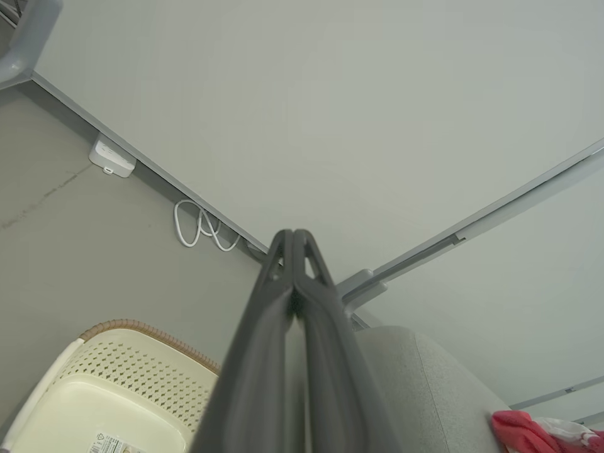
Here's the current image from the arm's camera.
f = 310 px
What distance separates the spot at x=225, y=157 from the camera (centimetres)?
around 70.8 cm

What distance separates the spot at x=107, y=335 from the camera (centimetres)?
around 39.5 cm

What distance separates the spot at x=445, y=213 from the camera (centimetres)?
around 79.5 cm

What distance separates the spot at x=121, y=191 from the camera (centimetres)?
around 70.2 cm

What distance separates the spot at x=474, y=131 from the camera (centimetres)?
around 65.9 cm

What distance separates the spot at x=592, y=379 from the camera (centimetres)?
around 129.1 cm

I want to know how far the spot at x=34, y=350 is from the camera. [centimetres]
around 43.3 cm

